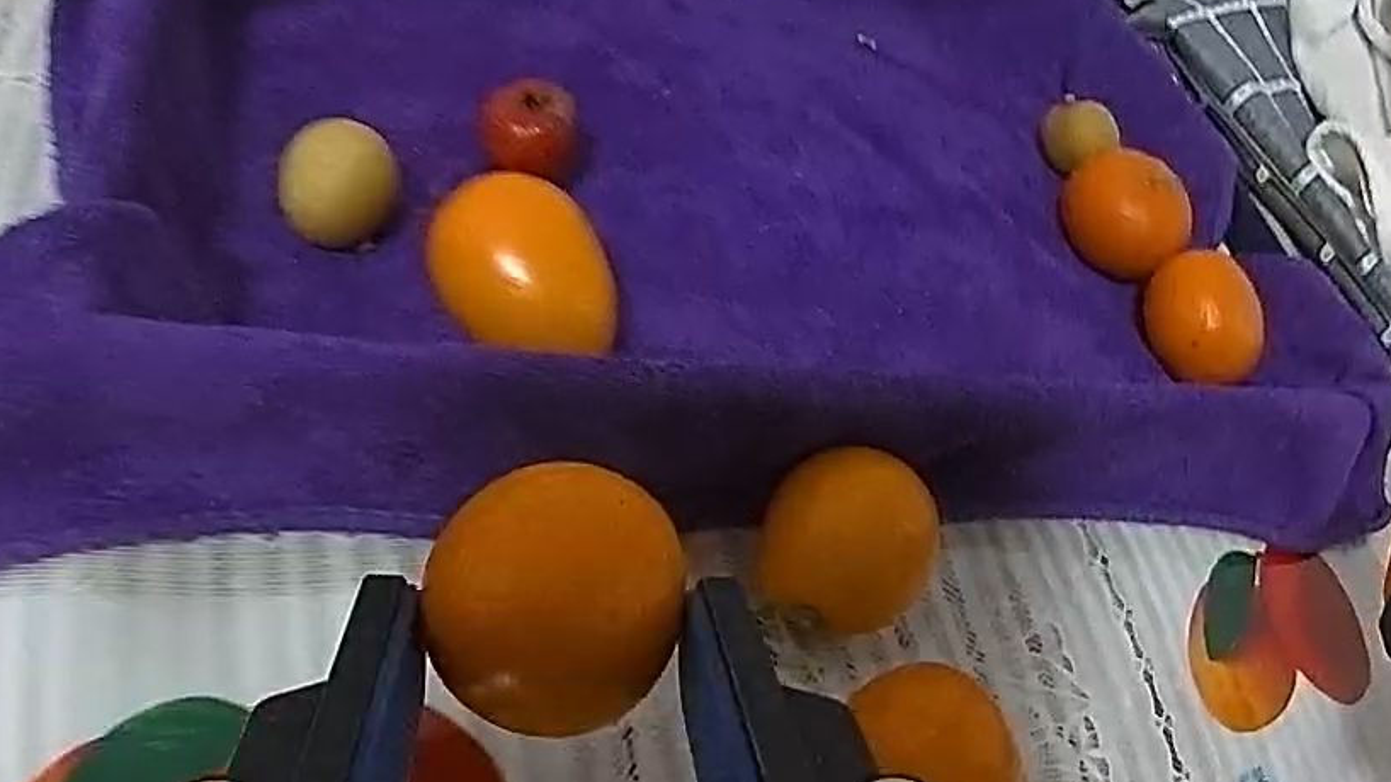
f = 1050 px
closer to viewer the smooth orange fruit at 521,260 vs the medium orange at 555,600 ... medium orange
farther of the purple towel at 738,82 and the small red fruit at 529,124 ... purple towel
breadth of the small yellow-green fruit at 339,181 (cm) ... 2.5
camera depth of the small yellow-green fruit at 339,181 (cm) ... 19.7
